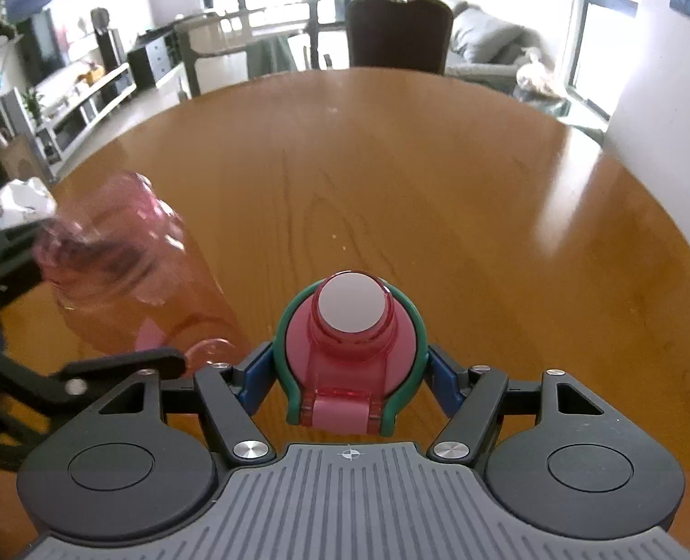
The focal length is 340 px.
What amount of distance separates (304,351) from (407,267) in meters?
0.19

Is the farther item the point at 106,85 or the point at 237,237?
the point at 106,85

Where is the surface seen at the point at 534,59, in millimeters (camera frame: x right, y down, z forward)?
(972, -1156, 1277)

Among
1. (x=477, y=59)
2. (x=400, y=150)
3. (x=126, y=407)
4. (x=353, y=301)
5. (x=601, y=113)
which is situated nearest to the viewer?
(x=126, y=407)

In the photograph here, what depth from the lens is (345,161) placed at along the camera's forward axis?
39.9 cm

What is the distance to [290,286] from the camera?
28.6 centimetres

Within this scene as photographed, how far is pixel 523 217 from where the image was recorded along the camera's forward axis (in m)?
0.32

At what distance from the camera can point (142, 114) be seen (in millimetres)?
2575

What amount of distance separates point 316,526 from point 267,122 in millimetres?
550

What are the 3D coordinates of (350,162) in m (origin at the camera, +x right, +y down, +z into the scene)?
(0.006, -0.145, 0.399)

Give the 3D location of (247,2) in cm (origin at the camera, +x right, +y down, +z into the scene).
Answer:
(-134.4, -375.6, 327.9)

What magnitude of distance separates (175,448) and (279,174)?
1.228 ft

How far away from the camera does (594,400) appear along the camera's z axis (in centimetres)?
7.1

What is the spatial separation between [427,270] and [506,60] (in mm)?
2008

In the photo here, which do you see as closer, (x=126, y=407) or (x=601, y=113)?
(x=126, y=407)

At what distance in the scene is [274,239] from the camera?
323mm

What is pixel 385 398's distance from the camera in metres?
0.11

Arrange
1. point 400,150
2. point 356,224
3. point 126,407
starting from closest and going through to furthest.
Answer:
point 126,407 < point 356,224 < point 400,150

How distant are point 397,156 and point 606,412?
0.39 metres

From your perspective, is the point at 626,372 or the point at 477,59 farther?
the point at 477,59

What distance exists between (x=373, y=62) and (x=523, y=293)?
1167 millimetres

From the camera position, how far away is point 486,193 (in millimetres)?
349

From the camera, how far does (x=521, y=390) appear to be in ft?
0.26
